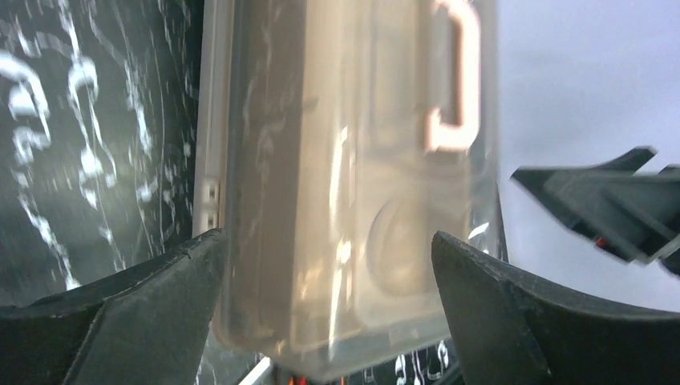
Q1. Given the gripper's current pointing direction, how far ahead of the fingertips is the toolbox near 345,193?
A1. About 45 mm along the axis.

